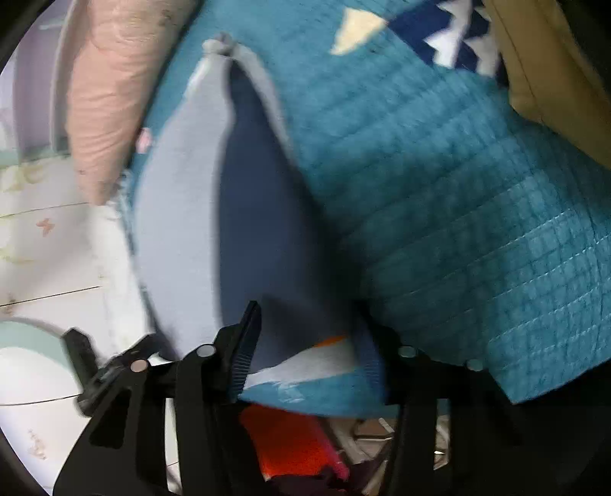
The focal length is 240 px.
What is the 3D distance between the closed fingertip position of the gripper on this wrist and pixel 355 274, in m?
0.04

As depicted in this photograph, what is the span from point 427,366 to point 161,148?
36.7cm

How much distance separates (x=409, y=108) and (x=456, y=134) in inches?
0.90

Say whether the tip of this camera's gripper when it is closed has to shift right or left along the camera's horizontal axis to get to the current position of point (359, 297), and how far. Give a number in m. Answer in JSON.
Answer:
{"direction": "right", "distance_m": 0.025}

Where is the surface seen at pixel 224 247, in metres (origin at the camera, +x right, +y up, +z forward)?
(-0.063, 0.001, 0.176)

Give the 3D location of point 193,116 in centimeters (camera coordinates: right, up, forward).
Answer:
(-11.6, 13.7, 19.8)

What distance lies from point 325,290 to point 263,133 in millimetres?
103

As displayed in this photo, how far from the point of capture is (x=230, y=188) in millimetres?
164

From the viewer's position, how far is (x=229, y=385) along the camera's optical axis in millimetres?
62

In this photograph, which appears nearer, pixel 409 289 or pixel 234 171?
pixel 409 289

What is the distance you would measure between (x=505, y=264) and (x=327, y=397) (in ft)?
0.45

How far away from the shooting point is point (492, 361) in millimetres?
71

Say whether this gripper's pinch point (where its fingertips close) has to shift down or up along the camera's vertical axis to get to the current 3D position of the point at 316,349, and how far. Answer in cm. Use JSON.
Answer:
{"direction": "down", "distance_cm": 2.7}

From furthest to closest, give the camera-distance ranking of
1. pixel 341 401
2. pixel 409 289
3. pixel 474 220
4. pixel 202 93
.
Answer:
pixel 202 93
pixel 341 401
pixel 409 289
pixel 474 220

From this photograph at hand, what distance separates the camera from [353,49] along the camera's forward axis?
86mm

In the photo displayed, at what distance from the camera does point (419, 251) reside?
0.09 meters

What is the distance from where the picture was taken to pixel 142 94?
1.019 feet

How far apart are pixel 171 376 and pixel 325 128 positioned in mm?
127

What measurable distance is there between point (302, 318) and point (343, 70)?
0.14 metres

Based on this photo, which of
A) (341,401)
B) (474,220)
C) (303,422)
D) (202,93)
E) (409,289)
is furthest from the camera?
(303,422)

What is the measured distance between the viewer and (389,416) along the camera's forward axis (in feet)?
0.35

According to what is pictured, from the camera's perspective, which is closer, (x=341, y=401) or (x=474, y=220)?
(x=474, y=220)

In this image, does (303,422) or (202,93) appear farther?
(303,422)

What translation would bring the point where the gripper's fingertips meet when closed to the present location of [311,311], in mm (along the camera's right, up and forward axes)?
(2, 2, -4)

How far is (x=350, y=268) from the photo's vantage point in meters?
0.11

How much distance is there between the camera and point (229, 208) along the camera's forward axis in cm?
16.7

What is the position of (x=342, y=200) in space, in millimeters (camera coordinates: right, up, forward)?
(18, 22, 109)
